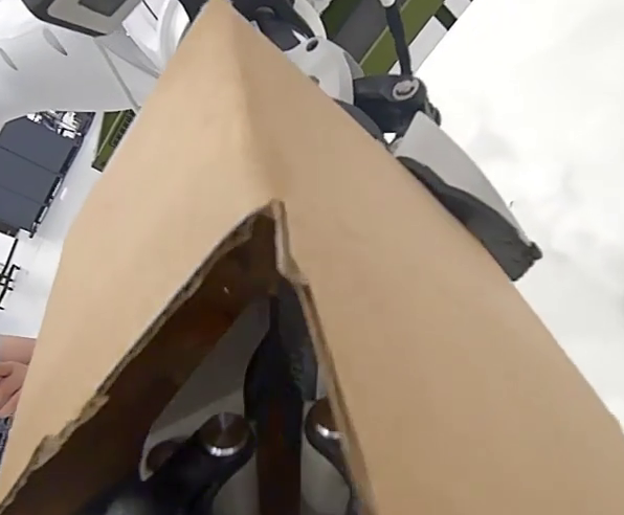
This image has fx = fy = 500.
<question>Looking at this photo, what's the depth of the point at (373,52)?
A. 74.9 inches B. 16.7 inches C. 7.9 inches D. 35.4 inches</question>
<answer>D</answer>
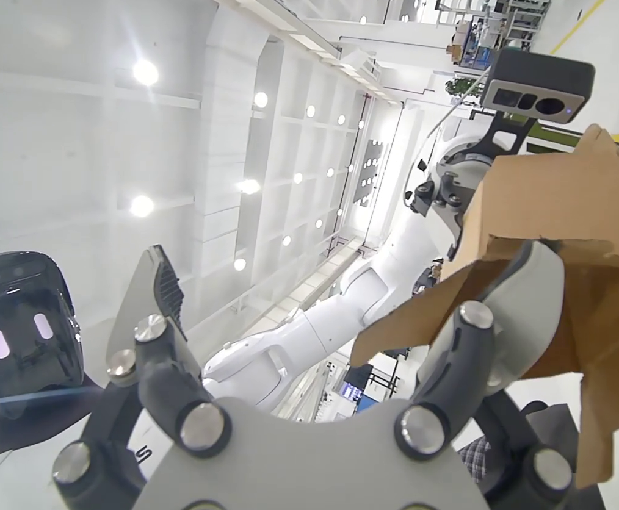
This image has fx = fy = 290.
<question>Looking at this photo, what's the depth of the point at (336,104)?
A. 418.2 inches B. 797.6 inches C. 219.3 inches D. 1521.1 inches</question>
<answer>C</answer>
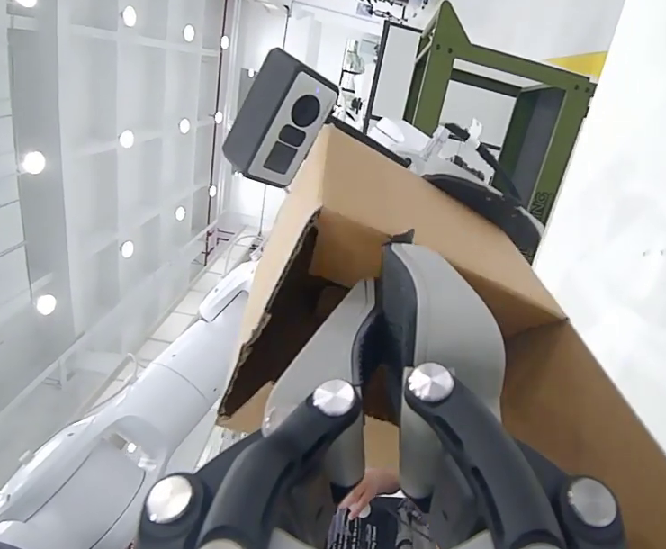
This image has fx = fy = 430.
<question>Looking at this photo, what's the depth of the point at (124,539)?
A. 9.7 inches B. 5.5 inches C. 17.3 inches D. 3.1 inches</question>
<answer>C</answer>
